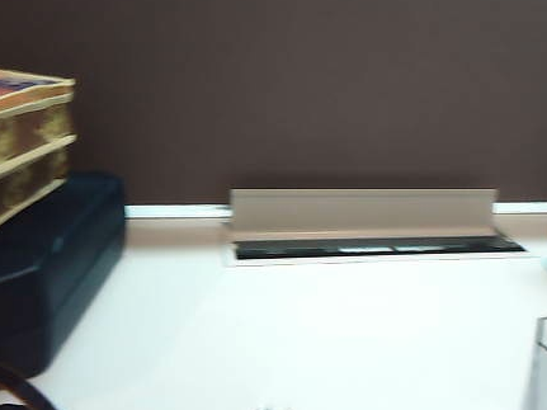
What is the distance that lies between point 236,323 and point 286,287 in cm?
8.6

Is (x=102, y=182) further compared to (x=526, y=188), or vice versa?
(x=526, y=188)

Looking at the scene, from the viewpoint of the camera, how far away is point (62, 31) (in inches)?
26.79

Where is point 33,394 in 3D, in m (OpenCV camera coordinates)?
(-0.156, 0.124, 0.395)

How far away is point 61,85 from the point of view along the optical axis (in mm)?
532

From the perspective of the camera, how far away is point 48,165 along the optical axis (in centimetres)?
57.7

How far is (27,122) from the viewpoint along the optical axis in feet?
1.648

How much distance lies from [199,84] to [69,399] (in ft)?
1.340

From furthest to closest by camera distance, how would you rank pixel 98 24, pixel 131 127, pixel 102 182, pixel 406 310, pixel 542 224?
pixel 542 224, pixel 131 127, pixel 98 24, pixel 102 182, pixel 406 310

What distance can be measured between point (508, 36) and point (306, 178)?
32.8cm

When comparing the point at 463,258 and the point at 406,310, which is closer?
the point at 406,310

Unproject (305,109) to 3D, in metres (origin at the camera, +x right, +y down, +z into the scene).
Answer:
(0.041, -0.123, 0.745)

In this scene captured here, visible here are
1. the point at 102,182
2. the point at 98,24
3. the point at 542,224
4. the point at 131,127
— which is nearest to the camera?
the point at 102,182

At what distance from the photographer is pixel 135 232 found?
2.405 ft

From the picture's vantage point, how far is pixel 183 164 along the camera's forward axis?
29.79 inches

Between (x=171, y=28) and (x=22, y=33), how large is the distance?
0.162 meters

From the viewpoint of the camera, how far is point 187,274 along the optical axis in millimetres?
628

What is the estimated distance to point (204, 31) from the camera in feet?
2.283

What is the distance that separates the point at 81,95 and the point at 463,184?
523 millimetres

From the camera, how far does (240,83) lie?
72.3 centimetres

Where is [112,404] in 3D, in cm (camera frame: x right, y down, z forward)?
(-11.5, 14.4, 43.0)

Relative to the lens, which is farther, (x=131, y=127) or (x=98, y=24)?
(x=131, y=127)

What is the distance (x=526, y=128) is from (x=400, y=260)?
0.978 ft
